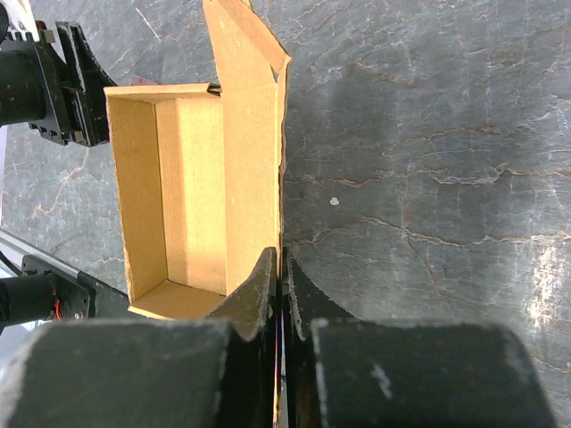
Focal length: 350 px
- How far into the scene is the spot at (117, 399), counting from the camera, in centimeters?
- 3.0 centimeters
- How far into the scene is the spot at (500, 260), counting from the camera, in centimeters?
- 20.7 centimeters
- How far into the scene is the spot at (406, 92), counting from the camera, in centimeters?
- 23.8 centimeters
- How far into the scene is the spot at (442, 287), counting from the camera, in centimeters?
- 22.4 centimeters
